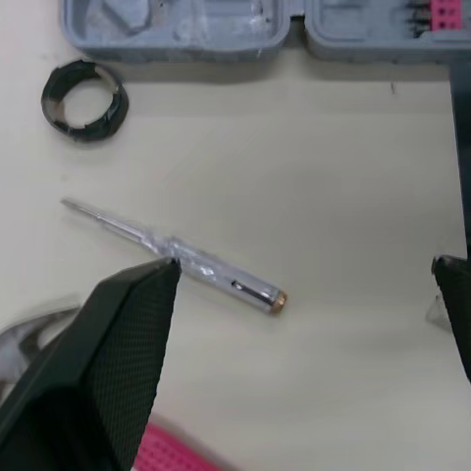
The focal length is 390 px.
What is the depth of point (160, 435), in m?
0.19
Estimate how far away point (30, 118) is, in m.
0.21
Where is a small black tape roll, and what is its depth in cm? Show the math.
Location: (83, 98)
Edges: (47, 82), (123, 120)
Apparent span = √((123 - 47)² + (120 - 82)²) = 85 px
Real span ≈ 4.4 cm
Distance from the camera = focal length · real span / apparent span = 390 · 4.4 / 85 = 20.2 cm
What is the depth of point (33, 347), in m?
0.19
